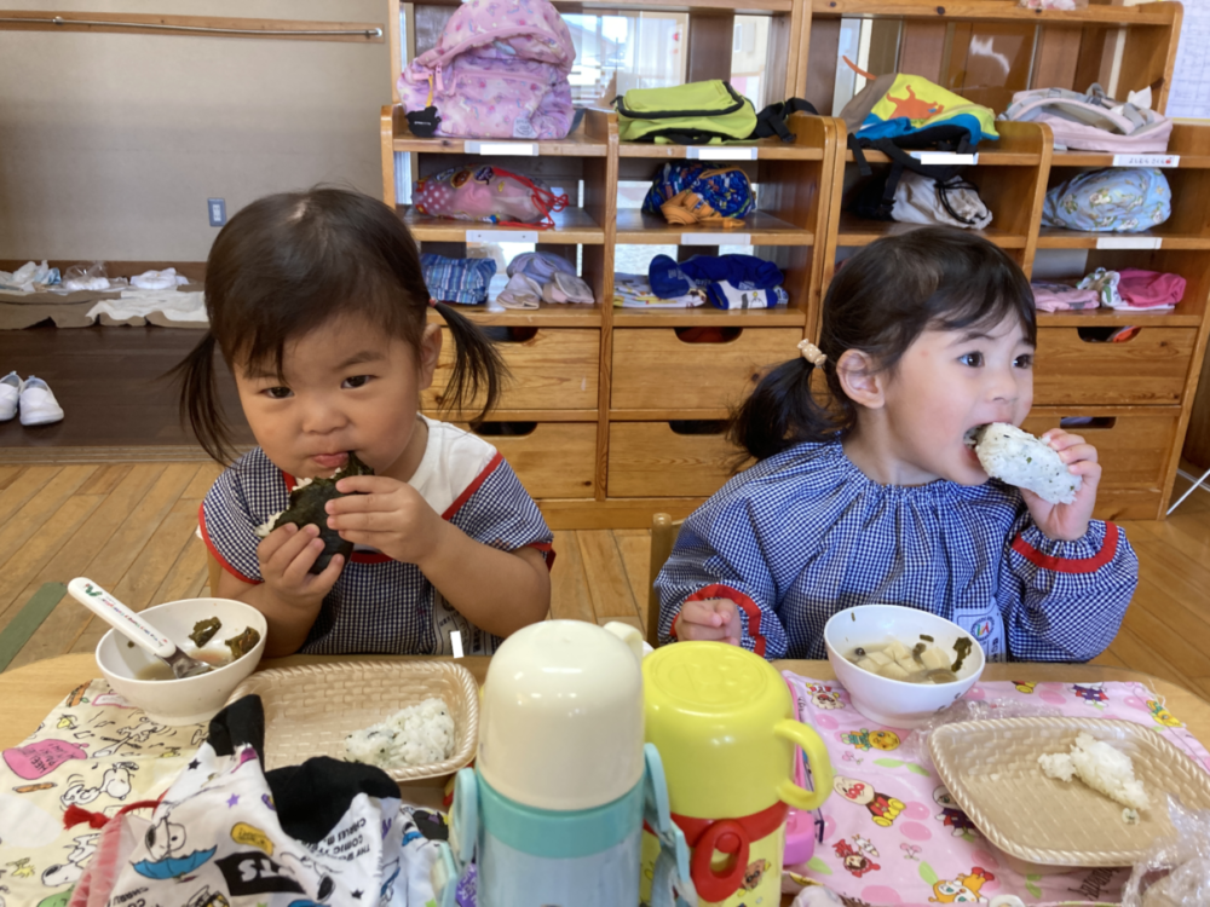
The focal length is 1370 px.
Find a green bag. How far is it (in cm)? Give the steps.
Location: (685, 114)
Edges: (617, 115), (755, 113)
Apparent size = sqrt((755 - 617)^2 + (115 - 113)^2) = 138 px
Actual size ≈ 22.6 cm
Distance from the camera = focal length * actual size / apparent size = 1370 * 22.6 / 138 = 224.4 cm
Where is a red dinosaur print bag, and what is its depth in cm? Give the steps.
Location: (912, 127)
Edges: (845, 122), (996, 132)
Apparent size = sqrt((996 - 845)^2 + (132 - 122)^2) = 151 px
Actual size ≈ 25.6 cm
Distance from the camera = focal length * actual size / apparent size = 1370 * 25.6 / 151 = 232.3 cm
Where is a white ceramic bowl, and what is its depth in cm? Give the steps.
Location: (188, 688)
Edges: (114, 689), (265, 625)
Apparent size = sqrt((265 - 114)^2 + (689 - 625)^2) = 164 px
Actual size ≈ 11.3 cm
Distance from the camera = focal length * actual size / apparent size = 1370 * 11.3 / 164 = 94.4 cm
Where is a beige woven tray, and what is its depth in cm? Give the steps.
Location: (356, 706)
Edges: (230, 702), (477, 709)
Apparent size = sqrt((477 - 230)^2 + (709 - 702)^2) = 247 px
Actual size ≈ 17.3 cm
Distance from the camera = focal length * actual size / apparent size = 1370 * 17.3 / 247 = 96.0 cm
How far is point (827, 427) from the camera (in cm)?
131.1
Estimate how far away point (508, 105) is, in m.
2.151
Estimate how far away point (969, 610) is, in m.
1.183
